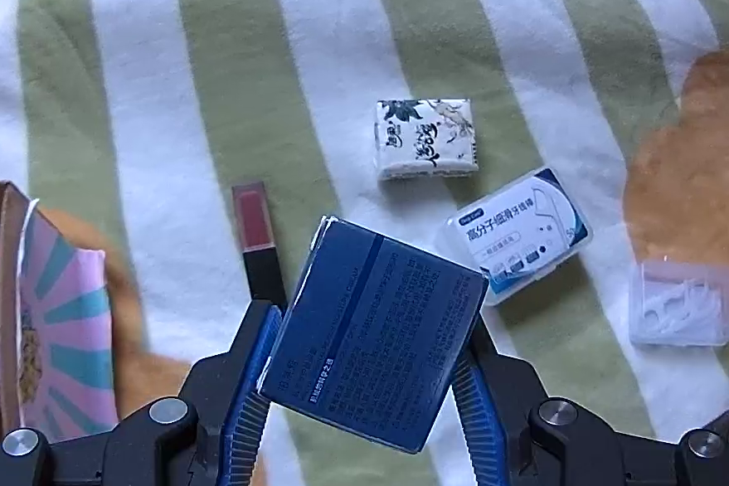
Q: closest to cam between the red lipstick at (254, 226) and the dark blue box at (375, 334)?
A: dark blue box
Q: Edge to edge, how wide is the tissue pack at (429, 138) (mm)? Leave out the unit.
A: 65
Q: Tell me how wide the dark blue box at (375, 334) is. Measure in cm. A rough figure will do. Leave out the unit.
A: 4
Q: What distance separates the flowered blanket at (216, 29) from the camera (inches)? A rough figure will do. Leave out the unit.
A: 14
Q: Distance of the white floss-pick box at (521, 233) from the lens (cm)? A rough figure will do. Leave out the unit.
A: 28
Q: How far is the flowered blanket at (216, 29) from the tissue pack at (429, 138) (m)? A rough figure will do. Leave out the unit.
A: 0.17
